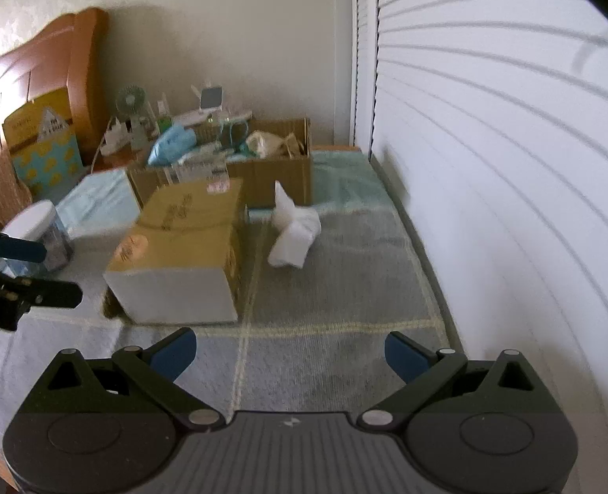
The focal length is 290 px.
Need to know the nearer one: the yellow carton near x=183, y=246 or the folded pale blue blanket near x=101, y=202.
Pretty sure it's the yellow carton.
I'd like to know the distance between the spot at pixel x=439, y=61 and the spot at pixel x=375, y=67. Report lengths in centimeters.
approx 25.6 cm
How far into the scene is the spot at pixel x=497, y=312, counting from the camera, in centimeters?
Roughly 16.0 cm from the viewpoint.
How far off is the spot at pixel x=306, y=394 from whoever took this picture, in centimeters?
It's 16.9 cm away.
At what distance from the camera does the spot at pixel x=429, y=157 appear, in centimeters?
Looks like 27.2 cm.
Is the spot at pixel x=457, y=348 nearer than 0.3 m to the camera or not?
Yes
